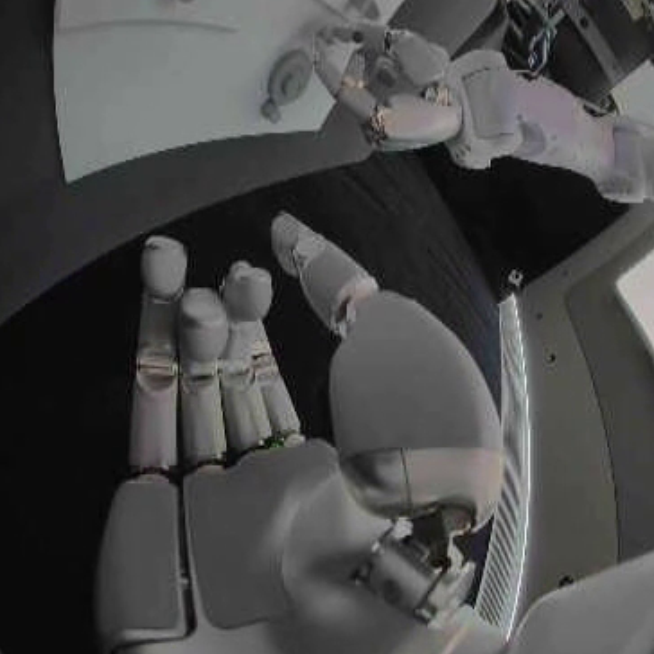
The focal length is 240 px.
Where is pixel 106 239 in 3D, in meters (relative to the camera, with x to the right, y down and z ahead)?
(-0.237, -0.072, 0.186)

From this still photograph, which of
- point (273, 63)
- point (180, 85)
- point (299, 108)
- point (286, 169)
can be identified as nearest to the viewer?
point (180, 85)

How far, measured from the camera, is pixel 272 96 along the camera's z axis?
0.213m

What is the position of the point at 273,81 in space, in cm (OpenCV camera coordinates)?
(-5.2, -20.6, 19.9)

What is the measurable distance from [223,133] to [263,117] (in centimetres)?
5.7

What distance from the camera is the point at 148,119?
0.439 ft

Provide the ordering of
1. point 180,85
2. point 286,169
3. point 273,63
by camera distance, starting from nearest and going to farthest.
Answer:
point 180,85, point 273,63, point 286,169

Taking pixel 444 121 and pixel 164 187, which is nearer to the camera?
pixel 444 121

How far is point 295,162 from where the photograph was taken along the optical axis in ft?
1.394

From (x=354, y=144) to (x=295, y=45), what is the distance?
1.429ft

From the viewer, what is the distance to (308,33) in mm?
179

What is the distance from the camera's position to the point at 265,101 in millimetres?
223

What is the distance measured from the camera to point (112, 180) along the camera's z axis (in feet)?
0.495

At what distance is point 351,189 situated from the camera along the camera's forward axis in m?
1.377

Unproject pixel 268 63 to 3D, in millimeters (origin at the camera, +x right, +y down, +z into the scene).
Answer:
(-55, -213, 182)

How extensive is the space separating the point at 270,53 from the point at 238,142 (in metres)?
0.114

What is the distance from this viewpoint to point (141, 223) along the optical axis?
218 mm

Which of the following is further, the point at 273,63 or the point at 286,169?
the point at 286,169

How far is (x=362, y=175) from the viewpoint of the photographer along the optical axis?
1.544 meters

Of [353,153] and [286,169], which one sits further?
[353,153]

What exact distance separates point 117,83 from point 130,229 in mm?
151

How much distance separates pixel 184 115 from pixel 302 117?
0.199 m

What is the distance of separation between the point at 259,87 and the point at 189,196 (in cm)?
14.3
